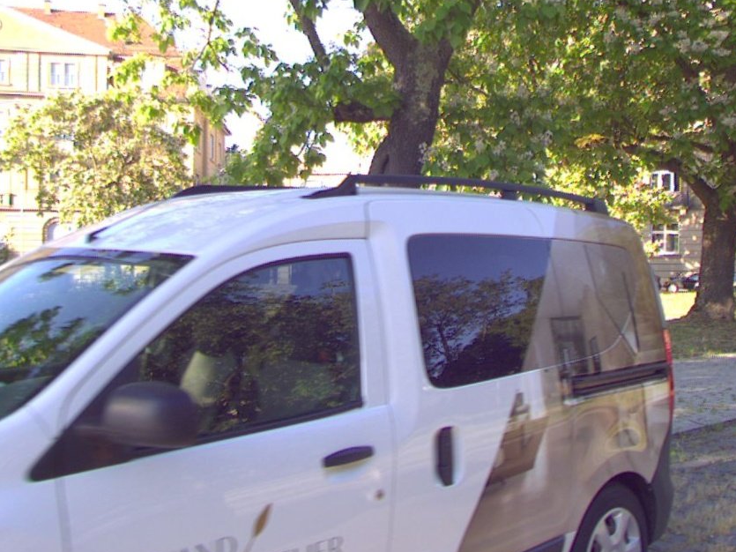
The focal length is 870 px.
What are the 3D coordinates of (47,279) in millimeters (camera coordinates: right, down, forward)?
(-1029, 12, 2767)

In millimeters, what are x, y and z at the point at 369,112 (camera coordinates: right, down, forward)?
(5, -2344, 12984)

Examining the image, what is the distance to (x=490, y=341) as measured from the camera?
3585mm

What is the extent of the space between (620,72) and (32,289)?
16.3m

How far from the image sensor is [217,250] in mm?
2536

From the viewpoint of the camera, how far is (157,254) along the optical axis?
2.54m

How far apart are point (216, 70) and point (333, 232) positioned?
1103 centimetres

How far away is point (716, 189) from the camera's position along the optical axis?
727 inches

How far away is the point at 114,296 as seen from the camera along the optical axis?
7.76 ft

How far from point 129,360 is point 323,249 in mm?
1441

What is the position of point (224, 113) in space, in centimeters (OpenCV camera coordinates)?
(-251, -272, 1503)

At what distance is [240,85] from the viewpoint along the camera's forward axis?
1393 cm

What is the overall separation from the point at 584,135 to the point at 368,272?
16585 mm

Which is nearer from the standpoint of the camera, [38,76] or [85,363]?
[85,363]

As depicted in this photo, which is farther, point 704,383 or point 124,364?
point 704,383

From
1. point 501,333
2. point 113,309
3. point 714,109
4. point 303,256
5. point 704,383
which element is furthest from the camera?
point 714,109

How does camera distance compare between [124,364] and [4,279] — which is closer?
[4,279]

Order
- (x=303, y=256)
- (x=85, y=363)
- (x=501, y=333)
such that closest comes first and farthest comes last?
(x=303, y=256), (x=85, y=363), (x=501, y=333)

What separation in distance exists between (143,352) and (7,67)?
70.0 m

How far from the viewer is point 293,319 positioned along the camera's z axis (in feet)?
10.1

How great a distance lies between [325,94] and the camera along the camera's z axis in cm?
1243

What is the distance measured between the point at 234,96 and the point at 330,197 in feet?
38.2

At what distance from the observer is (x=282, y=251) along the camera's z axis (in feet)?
8.90
